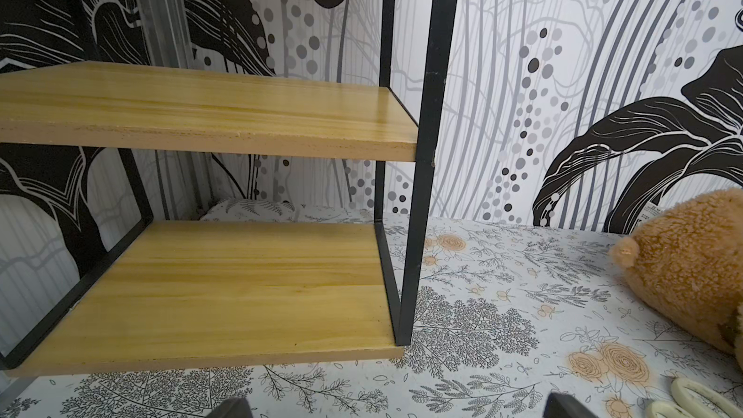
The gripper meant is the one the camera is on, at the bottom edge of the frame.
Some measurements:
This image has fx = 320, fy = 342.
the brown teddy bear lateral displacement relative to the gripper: 30.5 cm to the right
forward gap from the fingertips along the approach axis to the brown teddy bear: 18.2 cm
